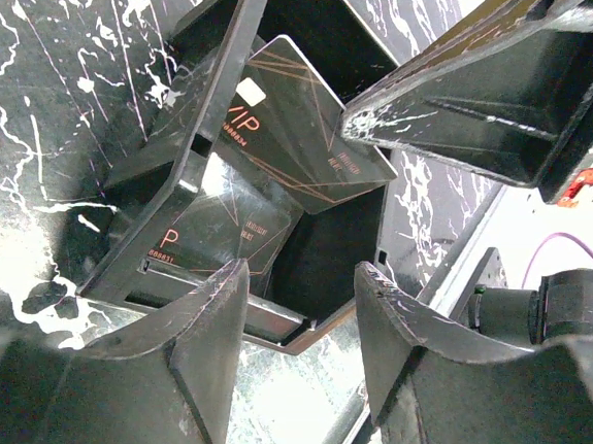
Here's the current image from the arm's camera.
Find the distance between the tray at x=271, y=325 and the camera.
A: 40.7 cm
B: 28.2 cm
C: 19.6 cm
C
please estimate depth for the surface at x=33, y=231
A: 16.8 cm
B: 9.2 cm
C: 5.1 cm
A
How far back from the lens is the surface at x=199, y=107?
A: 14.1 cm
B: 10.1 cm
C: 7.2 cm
A
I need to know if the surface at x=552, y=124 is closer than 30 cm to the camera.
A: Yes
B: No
A
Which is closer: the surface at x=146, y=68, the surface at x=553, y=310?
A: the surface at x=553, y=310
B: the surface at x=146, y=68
B
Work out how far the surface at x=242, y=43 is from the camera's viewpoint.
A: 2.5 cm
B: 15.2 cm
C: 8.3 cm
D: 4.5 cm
B
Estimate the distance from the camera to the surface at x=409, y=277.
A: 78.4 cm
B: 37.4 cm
B
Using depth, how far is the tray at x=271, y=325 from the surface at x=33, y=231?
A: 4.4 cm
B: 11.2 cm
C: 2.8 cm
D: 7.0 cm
B
